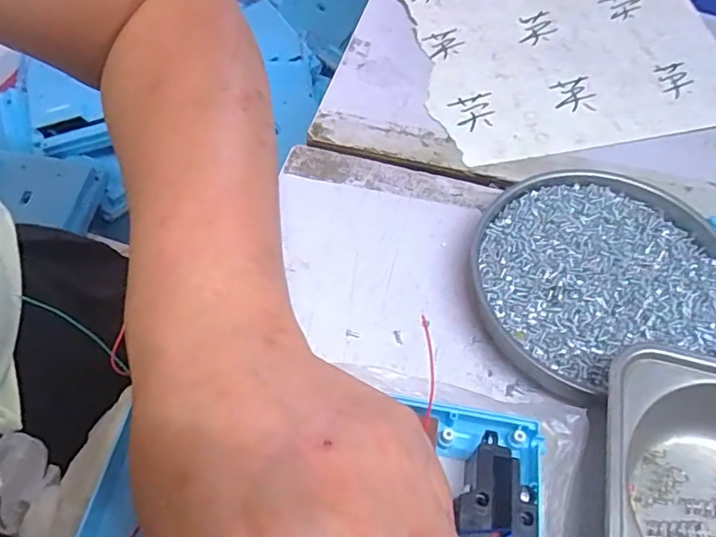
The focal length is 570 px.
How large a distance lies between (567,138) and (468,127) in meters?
0.064

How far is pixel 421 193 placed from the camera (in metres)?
0.356

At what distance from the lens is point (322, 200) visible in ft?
1.153

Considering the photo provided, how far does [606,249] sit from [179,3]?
25.4 cm

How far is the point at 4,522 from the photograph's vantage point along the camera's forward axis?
0.220 meters

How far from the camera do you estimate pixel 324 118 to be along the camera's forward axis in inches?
14.97

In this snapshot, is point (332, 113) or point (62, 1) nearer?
point (62, 1)

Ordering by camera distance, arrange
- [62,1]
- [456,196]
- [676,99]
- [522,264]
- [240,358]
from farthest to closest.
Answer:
1. [676,99]
2. [456,196]
3. [522,264]
4. [62,1]
5. [240,358]

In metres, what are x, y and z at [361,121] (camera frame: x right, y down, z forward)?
(0.002, -0.098, 0.380)

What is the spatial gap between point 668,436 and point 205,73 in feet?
0.866

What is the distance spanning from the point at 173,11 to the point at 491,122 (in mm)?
210

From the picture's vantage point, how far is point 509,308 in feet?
0.982

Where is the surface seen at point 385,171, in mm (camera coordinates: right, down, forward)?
(18, -62, 363)

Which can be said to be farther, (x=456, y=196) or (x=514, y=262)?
(x=456, y=196)

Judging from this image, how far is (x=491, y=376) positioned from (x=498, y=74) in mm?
231

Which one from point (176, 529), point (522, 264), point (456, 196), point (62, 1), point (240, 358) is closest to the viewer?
point (176, 529)

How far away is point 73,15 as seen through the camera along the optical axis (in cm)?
24.4

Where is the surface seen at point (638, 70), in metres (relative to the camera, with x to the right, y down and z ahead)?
(0.200, -0.141, 0.407)

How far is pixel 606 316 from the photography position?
29.5 centimetres

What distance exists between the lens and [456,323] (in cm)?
30.3

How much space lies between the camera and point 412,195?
35.5 centimetres

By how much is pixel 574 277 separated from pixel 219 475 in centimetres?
23.0

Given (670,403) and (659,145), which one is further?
(659,145)
